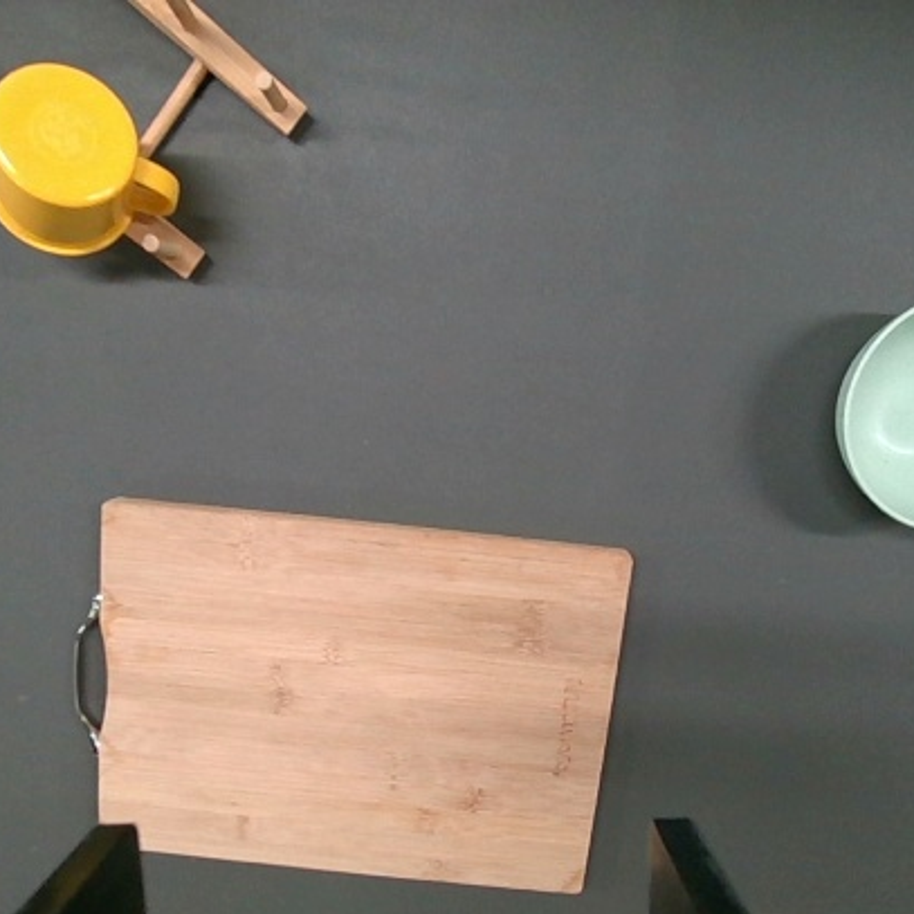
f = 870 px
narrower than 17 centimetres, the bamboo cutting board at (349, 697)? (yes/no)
no
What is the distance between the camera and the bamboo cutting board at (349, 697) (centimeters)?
56.0 centimetres
